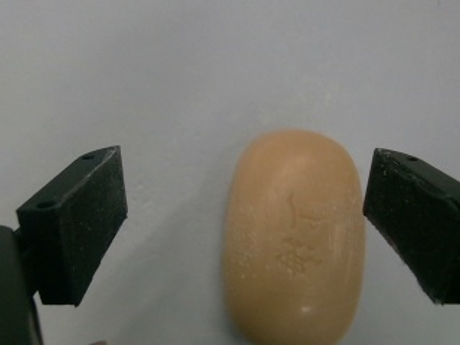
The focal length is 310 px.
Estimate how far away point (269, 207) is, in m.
0.13
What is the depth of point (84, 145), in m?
0.16
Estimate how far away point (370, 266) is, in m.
0.15
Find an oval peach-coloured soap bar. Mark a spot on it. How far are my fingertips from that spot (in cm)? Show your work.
Where the fingertips would meet: pixel (239, 159), depth ≈ 10.8 cm
Oval peach-coloured soap bar: pixel (293, 246), depth ≈ 12.2 cm
Ahead = object depth − fingertip depth = 12.2 − 10.8 = 1.4 cm
Right of the fingertips ≈ 2.2 cm
Down from the fingertips ≈ 3.4 cm
Distance = √(ahead² + right² + down²) = √(1.4² + 2.2² + 3.4²) = 4.3 cm
